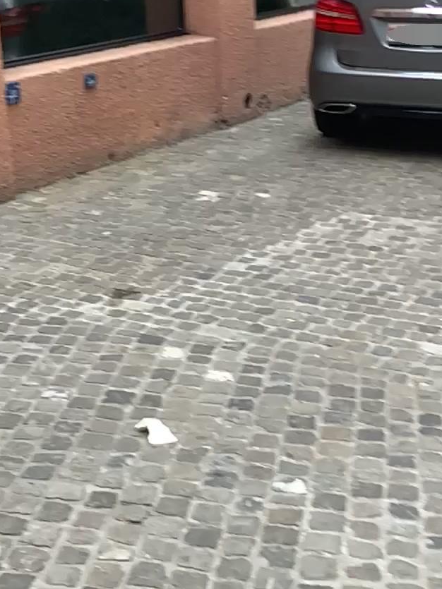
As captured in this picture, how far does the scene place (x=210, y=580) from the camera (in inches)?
107

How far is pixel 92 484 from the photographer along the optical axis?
3130 mm

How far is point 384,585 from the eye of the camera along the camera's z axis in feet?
8.98

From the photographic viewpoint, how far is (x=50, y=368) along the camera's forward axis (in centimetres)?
388

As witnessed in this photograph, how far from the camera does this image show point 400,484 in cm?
322

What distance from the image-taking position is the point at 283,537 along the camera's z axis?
115 inches

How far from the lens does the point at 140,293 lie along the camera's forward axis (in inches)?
183

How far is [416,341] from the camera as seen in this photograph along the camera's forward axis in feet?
14.0
